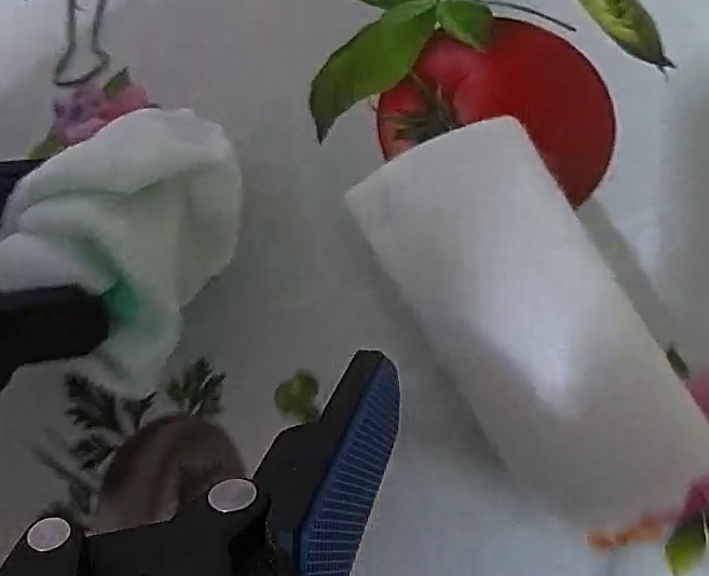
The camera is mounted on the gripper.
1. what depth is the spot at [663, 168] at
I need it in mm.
I'd estimate 166 mm.
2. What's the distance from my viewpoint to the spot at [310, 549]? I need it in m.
I'd say 0.082 m.
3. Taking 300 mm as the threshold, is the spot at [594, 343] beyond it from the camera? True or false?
False
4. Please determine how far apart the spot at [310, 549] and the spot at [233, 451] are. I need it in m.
The distance is about 0.086 m.
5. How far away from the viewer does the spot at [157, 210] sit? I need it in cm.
It's 12.9 cm away.
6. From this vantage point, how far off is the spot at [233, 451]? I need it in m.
Around 0.164 m.
